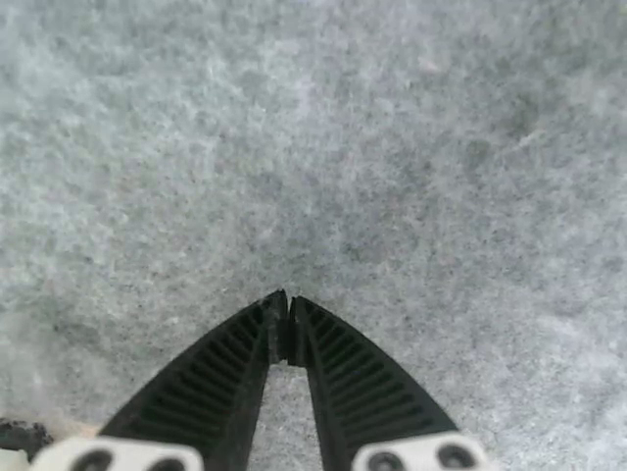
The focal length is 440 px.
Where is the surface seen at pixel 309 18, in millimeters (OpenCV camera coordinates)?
(0, -49, 103)

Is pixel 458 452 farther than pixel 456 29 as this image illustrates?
No

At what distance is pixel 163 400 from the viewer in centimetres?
8.7

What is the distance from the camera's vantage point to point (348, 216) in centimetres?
12.2

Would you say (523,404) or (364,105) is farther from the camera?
(523,404)

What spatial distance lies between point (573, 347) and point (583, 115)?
72 millimetres

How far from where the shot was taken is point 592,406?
14.9 cm

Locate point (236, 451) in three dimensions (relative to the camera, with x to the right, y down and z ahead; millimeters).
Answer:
(-14, 43, 87)

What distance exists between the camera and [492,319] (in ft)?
0.445

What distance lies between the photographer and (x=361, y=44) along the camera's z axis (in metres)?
0.106

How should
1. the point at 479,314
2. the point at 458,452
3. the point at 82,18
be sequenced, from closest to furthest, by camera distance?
the point at 458,452, the point at 82,18, the point at 479,314

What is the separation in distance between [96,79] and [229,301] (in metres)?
0.067

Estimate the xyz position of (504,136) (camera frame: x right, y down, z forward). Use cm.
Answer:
(5.1, -2.5, 11.6)

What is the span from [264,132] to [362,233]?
38 mm

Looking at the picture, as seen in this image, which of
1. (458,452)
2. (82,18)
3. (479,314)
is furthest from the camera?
(479,314)

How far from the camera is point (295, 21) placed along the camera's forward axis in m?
0.103

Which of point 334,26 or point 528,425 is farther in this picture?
point 528,425

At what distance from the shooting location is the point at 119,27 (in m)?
0.101

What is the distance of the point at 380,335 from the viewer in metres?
0.136

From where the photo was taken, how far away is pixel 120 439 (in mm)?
77

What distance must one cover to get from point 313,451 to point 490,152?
111mm

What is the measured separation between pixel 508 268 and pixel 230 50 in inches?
3.80

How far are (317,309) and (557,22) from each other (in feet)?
0.304
